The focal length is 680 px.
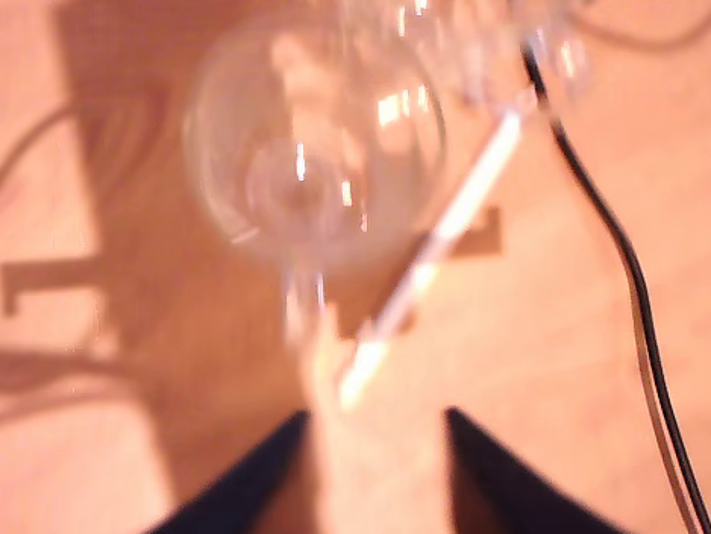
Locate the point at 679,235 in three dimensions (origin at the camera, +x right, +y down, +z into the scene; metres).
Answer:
(0.140, -0.013, 0.297)

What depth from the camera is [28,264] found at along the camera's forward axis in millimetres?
258

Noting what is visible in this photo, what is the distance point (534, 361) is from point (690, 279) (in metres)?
0.079

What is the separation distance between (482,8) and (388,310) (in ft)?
0.429

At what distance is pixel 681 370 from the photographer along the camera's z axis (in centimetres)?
29.5

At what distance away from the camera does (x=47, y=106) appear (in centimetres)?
26.1

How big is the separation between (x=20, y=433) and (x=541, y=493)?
222mm

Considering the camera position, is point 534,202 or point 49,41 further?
point 534,202

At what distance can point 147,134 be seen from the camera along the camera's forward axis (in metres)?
0.265

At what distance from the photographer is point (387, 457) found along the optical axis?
10.85 inches

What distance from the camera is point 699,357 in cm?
29.7

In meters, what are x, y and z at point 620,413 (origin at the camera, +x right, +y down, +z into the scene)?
(0.113, 0.062, 0.291)

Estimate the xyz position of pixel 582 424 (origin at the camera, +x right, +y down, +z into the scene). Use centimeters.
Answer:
(9.6, 6.6, 28.8)

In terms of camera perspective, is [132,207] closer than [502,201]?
Yes

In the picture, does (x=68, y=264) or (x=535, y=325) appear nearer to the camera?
(x=68, y=264)

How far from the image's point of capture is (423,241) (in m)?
0.280

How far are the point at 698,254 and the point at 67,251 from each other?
0.851ft

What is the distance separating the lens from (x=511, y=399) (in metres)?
0.284

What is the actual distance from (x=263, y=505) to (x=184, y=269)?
7.16 inches

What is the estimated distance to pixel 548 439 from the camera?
28.6cm

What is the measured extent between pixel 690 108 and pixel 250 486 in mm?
275
